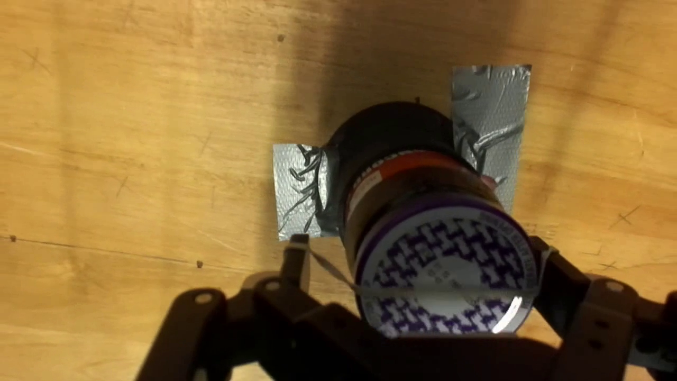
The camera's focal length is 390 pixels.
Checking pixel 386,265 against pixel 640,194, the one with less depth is pixel 386,265.
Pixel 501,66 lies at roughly 245 mm from the camera.
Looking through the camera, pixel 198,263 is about 294 mm away.
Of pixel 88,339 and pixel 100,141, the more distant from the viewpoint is pixel 88,339.
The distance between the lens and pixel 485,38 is 239 mm.
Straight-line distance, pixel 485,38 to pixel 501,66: 20 mm.
